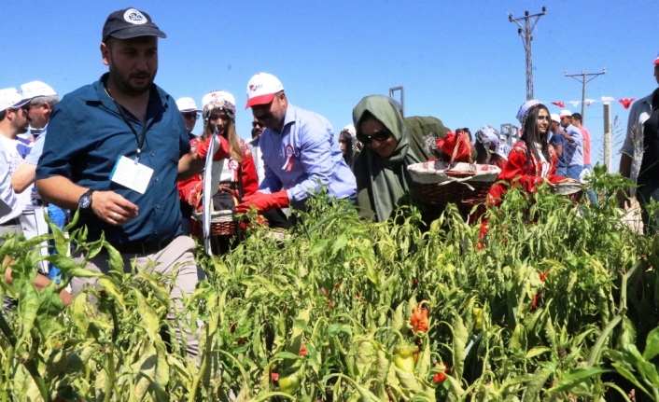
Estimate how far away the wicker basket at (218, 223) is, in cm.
383.4
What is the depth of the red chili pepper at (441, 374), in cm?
131.2
